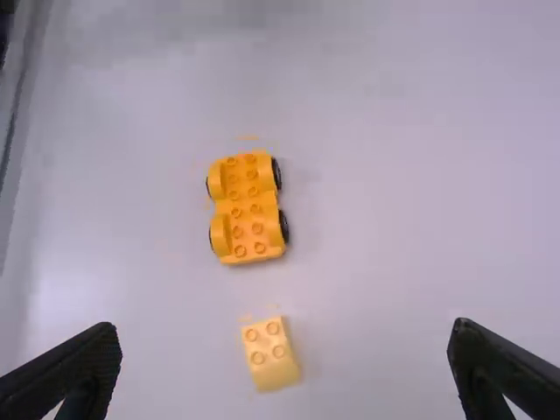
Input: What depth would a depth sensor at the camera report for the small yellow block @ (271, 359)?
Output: approx. 0.238 m
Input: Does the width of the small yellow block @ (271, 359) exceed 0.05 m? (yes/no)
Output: no
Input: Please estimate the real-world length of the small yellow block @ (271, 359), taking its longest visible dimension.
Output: approx. 0.047 m
